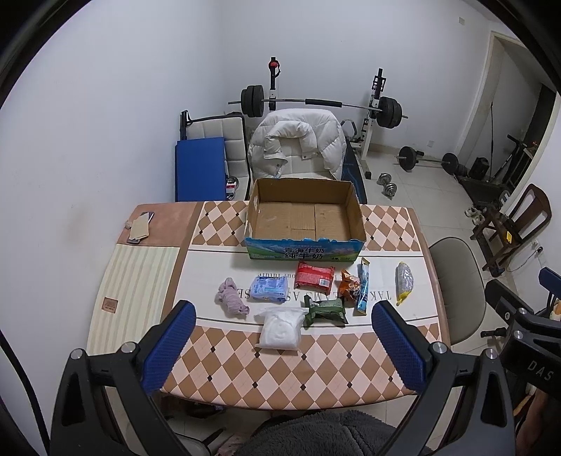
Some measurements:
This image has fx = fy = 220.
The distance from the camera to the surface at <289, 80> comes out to 1714 mm.
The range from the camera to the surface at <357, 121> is 2020 mm.
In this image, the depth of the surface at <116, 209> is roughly 667 mm.
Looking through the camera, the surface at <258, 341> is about 509 mm away.
